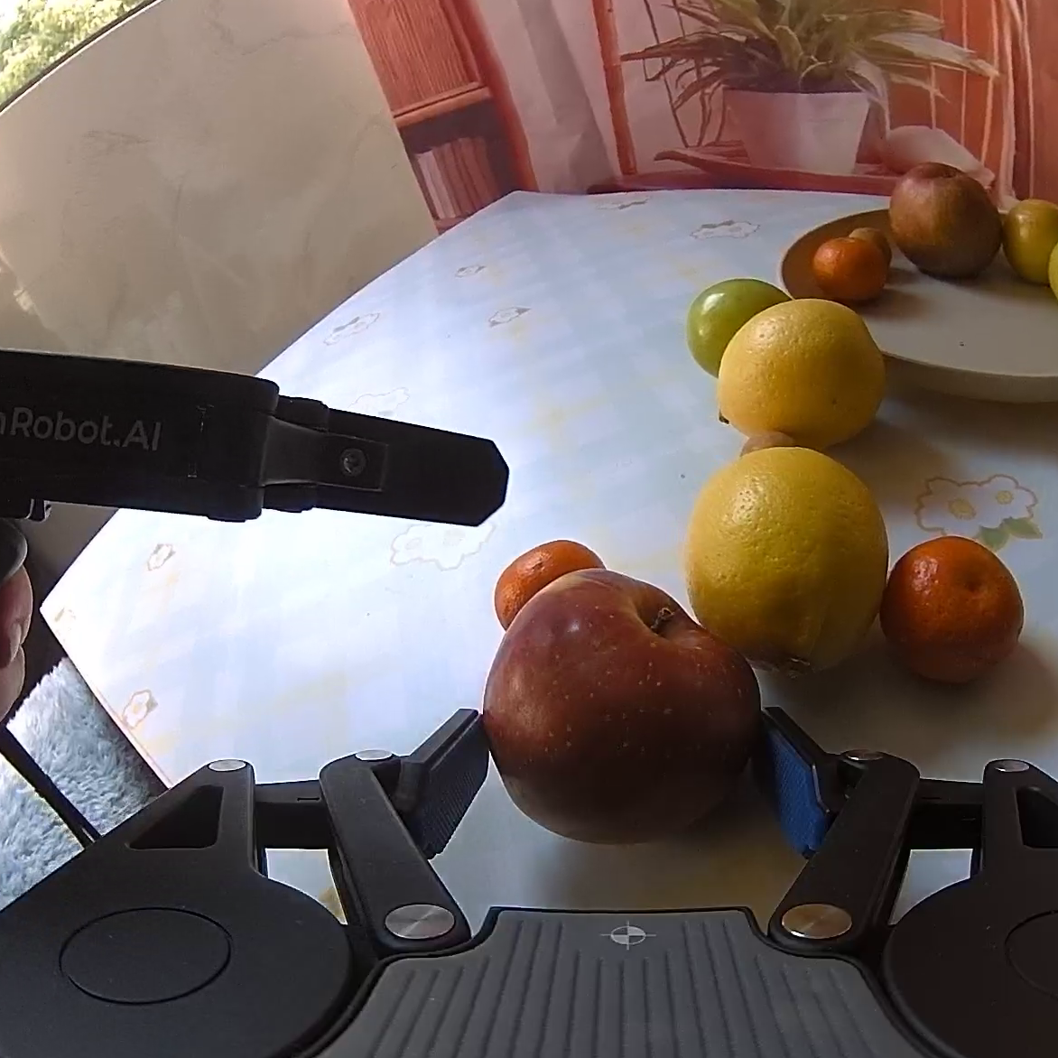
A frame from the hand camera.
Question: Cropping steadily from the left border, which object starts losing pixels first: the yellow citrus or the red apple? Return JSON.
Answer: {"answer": "the red apple"}

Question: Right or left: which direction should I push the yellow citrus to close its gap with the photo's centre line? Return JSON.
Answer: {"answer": "left"}

